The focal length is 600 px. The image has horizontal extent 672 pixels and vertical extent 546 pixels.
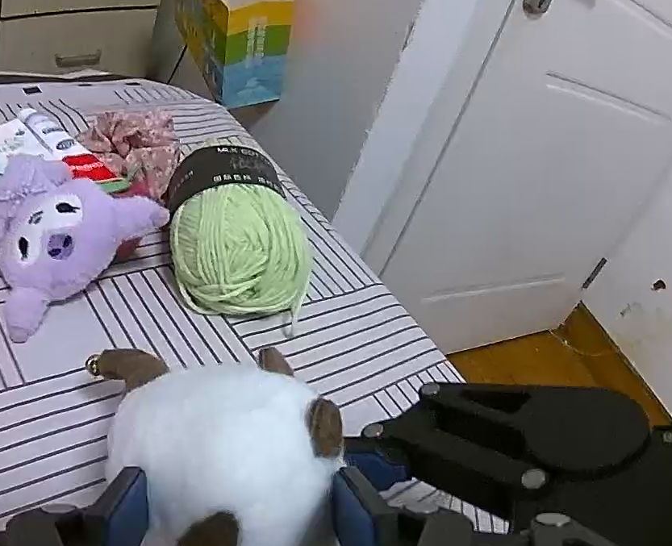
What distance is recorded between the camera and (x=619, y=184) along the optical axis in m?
1.27

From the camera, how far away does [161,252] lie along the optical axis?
38.7 centimetres

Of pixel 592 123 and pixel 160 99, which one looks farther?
pixel 592 123

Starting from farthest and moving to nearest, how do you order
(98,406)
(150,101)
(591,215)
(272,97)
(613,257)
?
(613,257)
(591,215)
(272,97)
(150,101)
(98,406)

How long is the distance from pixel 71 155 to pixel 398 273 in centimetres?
75.5

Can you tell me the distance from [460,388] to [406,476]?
38 millimetres

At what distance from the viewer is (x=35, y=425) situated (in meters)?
0.26

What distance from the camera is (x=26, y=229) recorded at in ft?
1.00

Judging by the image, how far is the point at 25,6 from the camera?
37.76 inches

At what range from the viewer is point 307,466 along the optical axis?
0.15 meters

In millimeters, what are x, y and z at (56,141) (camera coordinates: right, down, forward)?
(-196, -99, 391)

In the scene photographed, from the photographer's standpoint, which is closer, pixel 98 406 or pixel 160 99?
pixel 98 406

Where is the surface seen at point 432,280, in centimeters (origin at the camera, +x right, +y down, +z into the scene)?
(18.4, 1.1, 114.8)

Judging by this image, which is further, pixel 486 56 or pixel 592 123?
pixel 592 123

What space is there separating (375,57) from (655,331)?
3.790 feet

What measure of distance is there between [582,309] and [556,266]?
0.34 m

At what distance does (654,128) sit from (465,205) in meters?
0.56

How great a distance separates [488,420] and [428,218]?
83.1cm

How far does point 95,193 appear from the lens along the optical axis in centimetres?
31.7

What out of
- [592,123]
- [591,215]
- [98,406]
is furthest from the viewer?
[591,215]

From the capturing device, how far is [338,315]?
40.5 centimetres

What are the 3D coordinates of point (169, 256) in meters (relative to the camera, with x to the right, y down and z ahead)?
(-0.108, -0.012, 0.386)

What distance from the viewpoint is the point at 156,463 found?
5.86 inches
